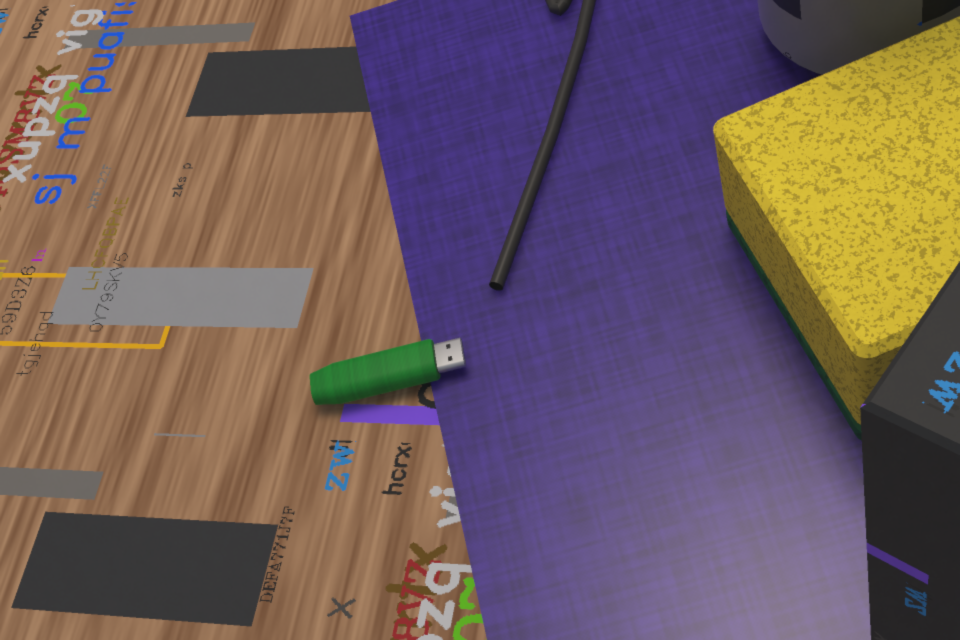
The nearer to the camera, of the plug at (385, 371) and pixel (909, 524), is pixel (909, 524).
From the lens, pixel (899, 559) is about 18.8 centimetres away.
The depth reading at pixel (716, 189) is 37.7 centimetres.
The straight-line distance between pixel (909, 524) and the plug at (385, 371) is 19.7 centimetres.
